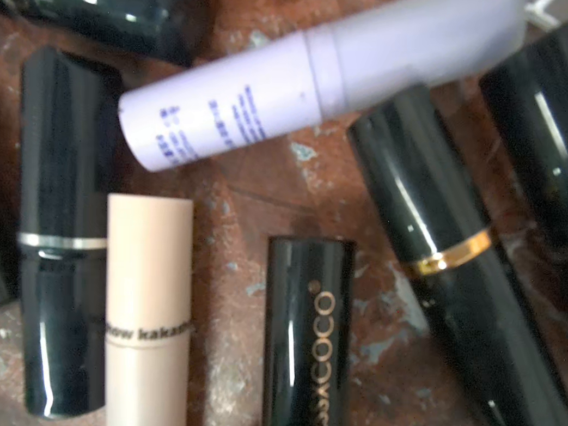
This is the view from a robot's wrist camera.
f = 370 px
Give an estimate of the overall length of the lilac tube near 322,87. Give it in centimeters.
8.1 cm.

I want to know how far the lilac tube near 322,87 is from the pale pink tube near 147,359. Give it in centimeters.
6.6 cm.

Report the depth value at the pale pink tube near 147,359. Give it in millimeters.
82 mm.

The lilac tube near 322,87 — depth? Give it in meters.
0.074 m.

